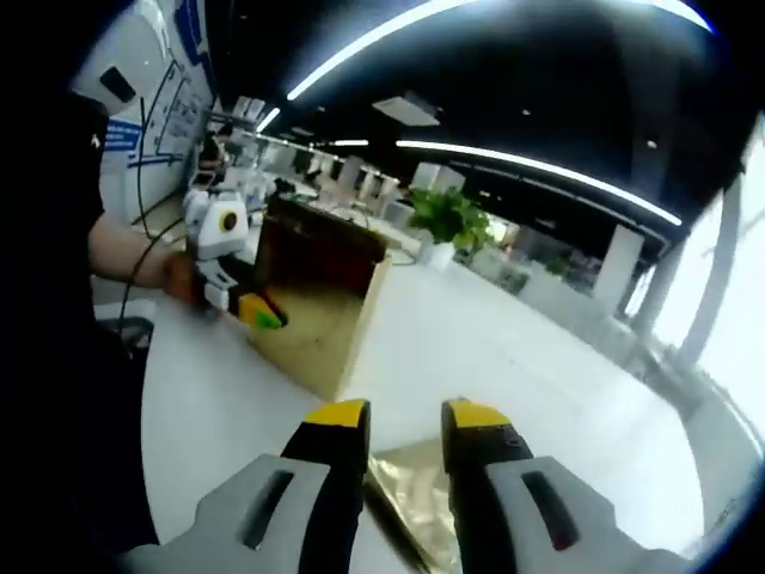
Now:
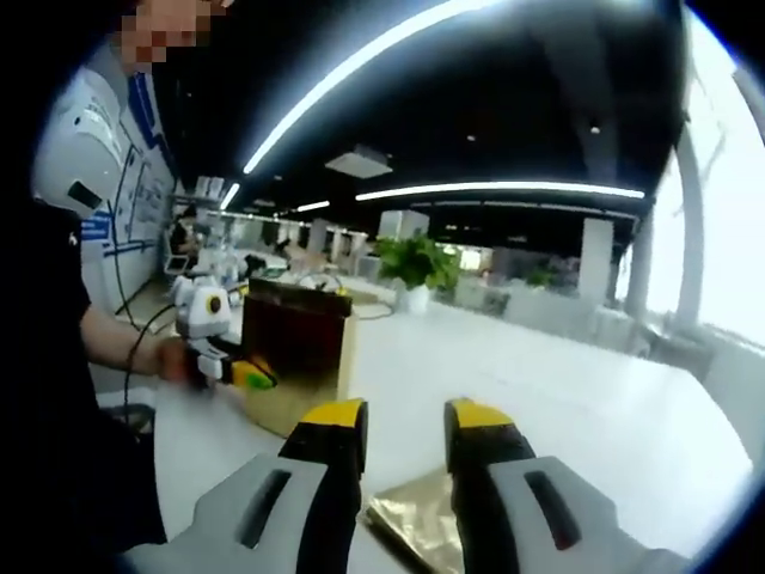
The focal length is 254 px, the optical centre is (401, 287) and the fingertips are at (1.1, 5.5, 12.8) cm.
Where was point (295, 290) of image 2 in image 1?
[323, 218]
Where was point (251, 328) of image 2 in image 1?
[267, 254]
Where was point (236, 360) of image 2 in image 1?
[245, 292]
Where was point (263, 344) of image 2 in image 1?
[278, 276]
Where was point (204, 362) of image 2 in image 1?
[211, 292]
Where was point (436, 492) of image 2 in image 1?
[433, 461]
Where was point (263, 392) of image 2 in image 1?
[271, 330]
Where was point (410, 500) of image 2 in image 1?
[406, 465]
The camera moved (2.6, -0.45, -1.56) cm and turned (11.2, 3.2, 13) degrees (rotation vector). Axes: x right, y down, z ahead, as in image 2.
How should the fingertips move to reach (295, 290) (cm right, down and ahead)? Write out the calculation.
In image 1: (323, 218)
Lens distortion: too large to triangulate
Depth ≈ 21.9 cm
Right of the camera ≈ -9.8 cm
Down from the camera ≈ 0.3 cm
From the fingertips = (right, down, depth) − fingertips = (-9.8, 0.3, 21.9) − (1.1, 5.5, 12.8) = (-10.9, -5.2, 9.1) cm
Between the fingers? no
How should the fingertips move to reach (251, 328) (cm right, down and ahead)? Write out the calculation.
In image 1: (267, 254)
Lens distortion: too large to triangulate
Depth ≈ 21.9 cm
Right of the camera ≈ -15.0 cm
Down from the camera ≈ 4.1 cm
From the fingertips = (right, down, depth) − fingertips = (-15.0, 4.1, 21.9) − (1.1, 5.5, 12.8) = (-16.1, -1.4, 9.1) cm
Between the fingers? no
